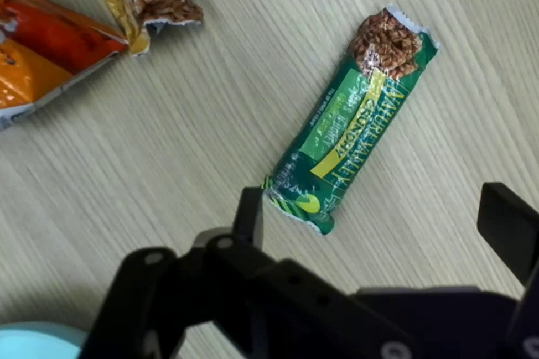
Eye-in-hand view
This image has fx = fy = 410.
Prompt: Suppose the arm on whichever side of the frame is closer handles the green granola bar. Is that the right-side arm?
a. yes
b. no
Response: a

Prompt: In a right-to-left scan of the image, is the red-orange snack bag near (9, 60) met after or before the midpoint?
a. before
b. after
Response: b

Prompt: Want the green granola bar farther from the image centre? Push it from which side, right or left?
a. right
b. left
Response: b

